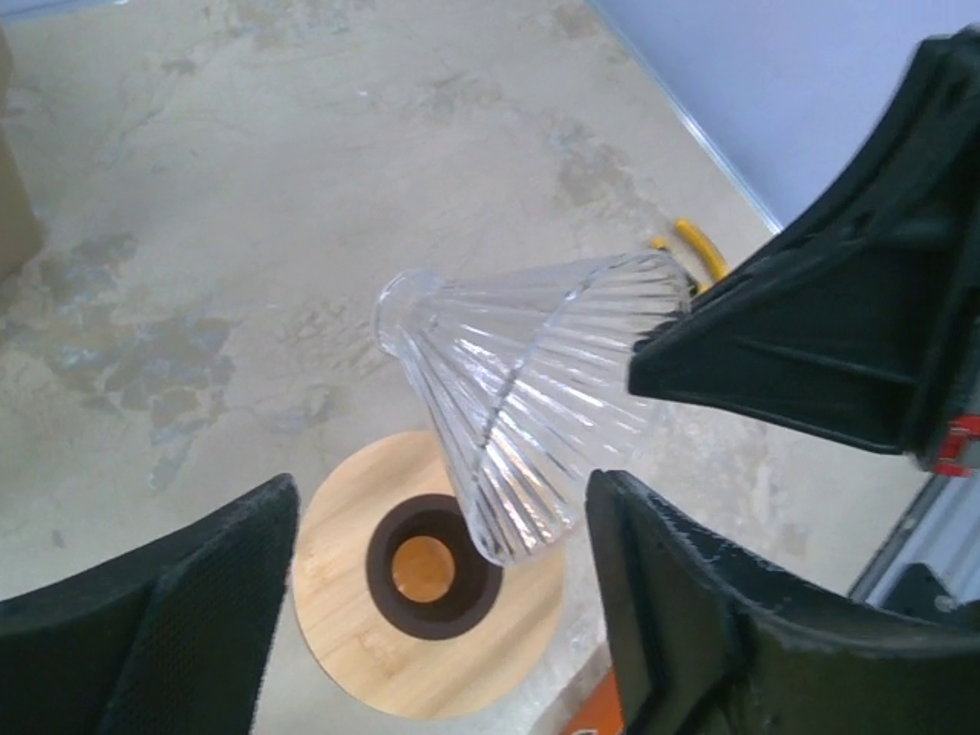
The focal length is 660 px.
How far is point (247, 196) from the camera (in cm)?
46.9
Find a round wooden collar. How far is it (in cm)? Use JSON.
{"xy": [427, 659], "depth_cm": 26.8}
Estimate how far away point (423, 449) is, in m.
0.30
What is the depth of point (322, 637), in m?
0.26
